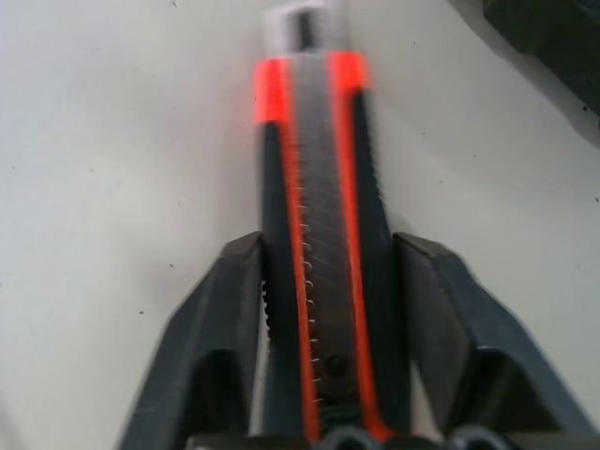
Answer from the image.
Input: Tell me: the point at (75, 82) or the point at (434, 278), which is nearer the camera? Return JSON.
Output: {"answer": "point at (434, 278)"}
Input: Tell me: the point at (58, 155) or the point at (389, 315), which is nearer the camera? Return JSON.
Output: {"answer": "point at (389, 315)"}
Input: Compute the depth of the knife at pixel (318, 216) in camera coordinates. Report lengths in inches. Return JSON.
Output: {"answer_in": 3.4}
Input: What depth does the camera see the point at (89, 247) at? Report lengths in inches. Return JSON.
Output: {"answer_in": 4.1}
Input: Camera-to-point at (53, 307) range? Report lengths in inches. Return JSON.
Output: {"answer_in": 4.1}
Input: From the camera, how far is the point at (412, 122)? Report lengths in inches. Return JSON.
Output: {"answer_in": 3.8}
